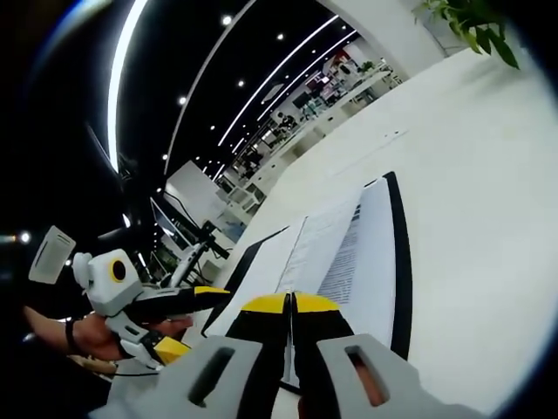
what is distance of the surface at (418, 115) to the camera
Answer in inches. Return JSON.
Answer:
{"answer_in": 12.3}
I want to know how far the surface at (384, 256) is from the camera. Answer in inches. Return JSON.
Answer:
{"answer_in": 6.7}
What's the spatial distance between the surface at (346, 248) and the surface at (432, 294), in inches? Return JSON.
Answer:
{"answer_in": 5.1}
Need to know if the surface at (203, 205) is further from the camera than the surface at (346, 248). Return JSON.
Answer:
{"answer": true}
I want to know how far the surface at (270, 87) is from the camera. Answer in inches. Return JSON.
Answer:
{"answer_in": 199.1}
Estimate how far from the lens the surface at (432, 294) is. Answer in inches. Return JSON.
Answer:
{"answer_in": 4.2}
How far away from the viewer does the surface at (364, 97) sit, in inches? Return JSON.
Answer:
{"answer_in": 140.3}
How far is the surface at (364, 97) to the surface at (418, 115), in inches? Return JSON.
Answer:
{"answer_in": 175.3}
